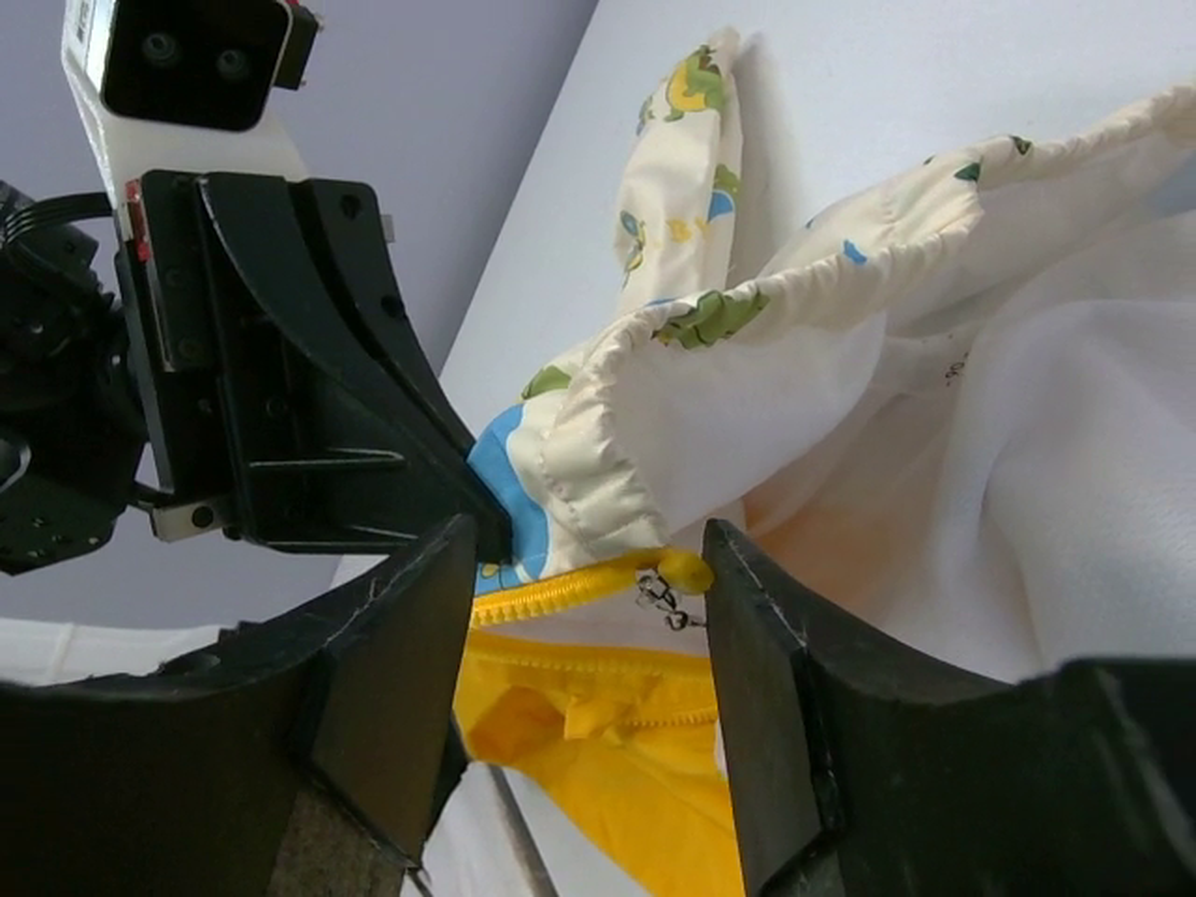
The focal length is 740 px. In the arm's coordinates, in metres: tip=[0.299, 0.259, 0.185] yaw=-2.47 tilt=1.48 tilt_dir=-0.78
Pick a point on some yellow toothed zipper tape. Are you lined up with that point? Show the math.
Yellow toothed zipper tape: at (552, 595)
Where the gripper would land if it went straight down: (586, 536)
Error right in the image ~ -0.015 m
Error up in the image ~ -0.007 m
Image right, in the arm's axes = (cos(yaw), sin(yaw)) = (cos(-2.47), sin(-2.47)) = (-0.783, -0.622)
Image up, in the arm's axes = (-sin(yaw), cos(yaw)) = (0.622, -0.783)
Move = error right * image right + error up * image up = -0.015 * (-0.783, -0.622) + (-0.007) * (0.622, -0.783) = (0.007, 0.015) m
Target = tip + move = (0.299, 0.259) + (0.007, 0.015) = (0.306, 0.274) m
Length of the move = sqrt(0.007**2 + 0.015**2) = 0.017 m
Lined up (within 0.02 m)? 0.017 < 0.02, so yes
